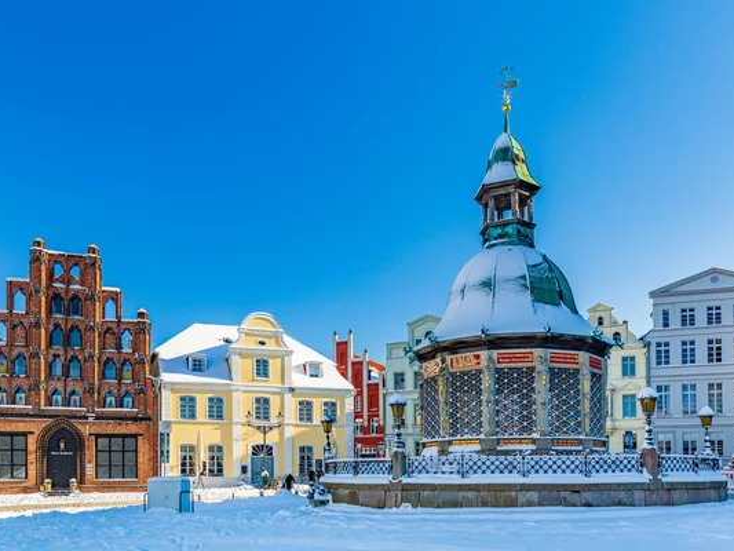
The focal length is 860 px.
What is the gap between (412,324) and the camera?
59.6 metres

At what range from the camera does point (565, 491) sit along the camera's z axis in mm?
22411

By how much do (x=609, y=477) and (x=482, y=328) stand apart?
7001 mm

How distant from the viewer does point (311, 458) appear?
5486 centimetres

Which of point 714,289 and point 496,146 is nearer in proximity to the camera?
point 496,146

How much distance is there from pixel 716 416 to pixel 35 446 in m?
37.7

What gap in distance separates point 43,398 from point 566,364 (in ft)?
97.7

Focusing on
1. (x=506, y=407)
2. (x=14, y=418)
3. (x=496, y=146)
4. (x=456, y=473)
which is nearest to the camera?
(x=456, y=473)

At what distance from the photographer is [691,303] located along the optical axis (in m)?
51.4

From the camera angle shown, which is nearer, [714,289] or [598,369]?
[598,369]

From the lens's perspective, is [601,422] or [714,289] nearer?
[601,422]

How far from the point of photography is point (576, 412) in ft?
92.0

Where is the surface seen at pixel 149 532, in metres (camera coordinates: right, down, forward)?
(-4.72, 5.57, 18.68)

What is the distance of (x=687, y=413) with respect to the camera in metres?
50.8

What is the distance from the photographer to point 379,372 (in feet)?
208

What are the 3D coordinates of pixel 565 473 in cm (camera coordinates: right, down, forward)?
(524, 522, 2282)

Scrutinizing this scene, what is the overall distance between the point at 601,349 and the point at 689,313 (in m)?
24.7

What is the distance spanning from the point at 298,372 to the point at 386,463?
108 feet

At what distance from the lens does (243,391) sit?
53282 mm

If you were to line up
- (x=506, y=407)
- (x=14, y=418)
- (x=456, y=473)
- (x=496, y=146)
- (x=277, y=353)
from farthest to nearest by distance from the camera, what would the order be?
(x=277, y=353), (x=14, y=418), (x=496, y=146), (x=506, y=407), (x=456, y=473)

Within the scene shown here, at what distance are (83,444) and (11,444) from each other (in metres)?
3.63

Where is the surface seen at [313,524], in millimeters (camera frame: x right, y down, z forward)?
(-1265, 5857, 20323)

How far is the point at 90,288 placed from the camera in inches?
1873
